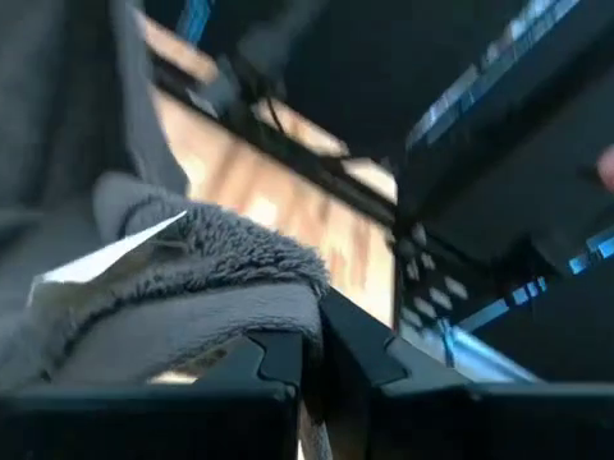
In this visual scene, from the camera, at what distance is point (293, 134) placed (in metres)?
0.87

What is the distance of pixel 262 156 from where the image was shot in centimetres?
77.3

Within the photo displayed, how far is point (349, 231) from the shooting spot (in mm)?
780

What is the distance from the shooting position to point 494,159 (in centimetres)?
70.4

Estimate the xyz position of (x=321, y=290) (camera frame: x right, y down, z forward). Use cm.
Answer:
(0.3, 1.4, 9.9)

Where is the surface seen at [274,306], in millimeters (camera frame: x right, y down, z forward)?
(-7, 16, 88)

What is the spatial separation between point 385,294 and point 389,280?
41 millimetres

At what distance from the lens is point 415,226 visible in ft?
2.71

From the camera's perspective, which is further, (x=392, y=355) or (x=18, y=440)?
(x=392, y=355)

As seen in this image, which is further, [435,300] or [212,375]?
[435,300]

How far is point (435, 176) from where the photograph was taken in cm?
78.3

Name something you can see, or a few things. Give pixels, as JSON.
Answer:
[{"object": "white tag", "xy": [102, 261]}]

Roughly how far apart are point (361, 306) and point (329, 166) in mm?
318

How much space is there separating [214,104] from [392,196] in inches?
16.75

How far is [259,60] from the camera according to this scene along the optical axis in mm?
655

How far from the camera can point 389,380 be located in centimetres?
6.1

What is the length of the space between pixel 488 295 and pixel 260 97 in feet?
1.94

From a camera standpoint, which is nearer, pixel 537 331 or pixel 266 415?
pixel 266 415
